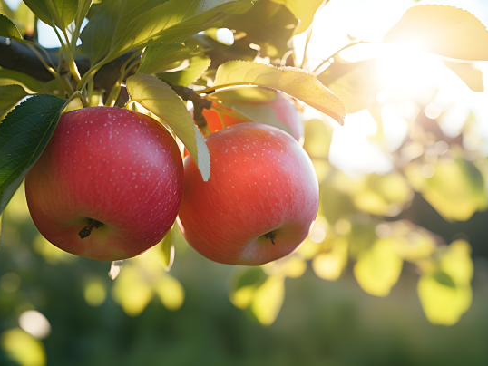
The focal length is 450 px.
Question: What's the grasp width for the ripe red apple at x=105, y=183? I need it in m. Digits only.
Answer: 0.077

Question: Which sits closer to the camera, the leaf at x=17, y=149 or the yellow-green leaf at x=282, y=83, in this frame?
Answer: leaf

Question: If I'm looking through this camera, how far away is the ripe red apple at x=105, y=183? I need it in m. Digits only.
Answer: 0.220

